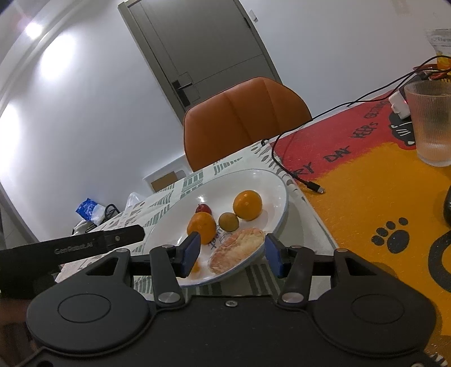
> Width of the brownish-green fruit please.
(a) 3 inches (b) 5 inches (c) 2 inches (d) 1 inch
(d) 1 inch
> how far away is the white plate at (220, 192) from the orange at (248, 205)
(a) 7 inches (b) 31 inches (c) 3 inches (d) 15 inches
(c) 3 inches
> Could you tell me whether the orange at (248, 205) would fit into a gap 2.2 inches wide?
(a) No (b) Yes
(b) Yes
